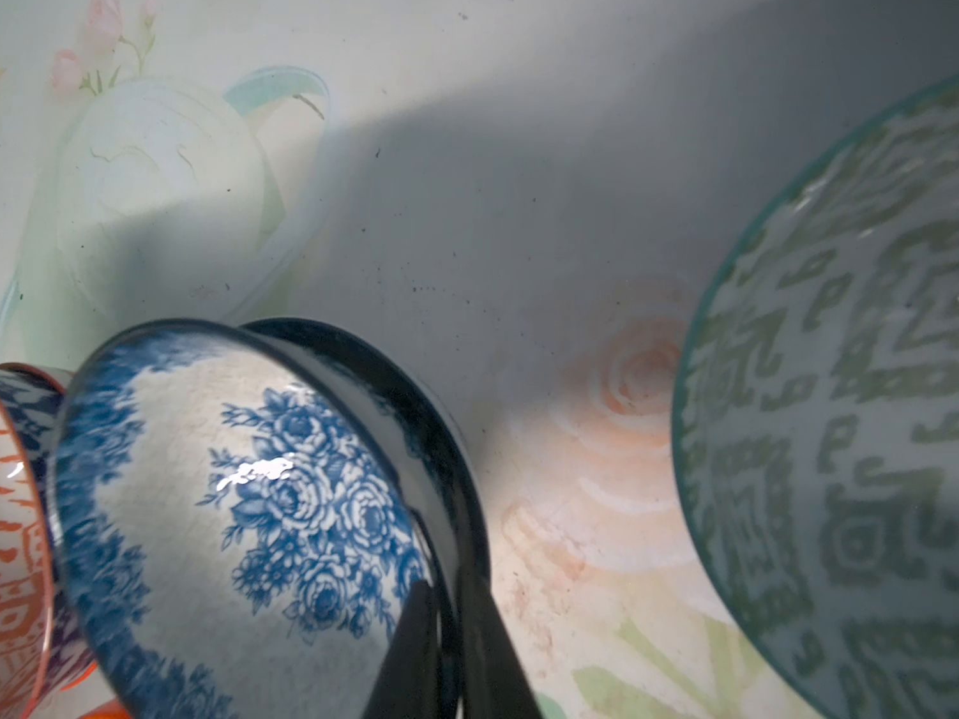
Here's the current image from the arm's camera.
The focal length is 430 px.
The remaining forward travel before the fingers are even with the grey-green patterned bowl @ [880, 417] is 3 cm.
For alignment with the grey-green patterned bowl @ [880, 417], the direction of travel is right.
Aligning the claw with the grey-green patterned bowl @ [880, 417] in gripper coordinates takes 12 cm right and 2 cm up.
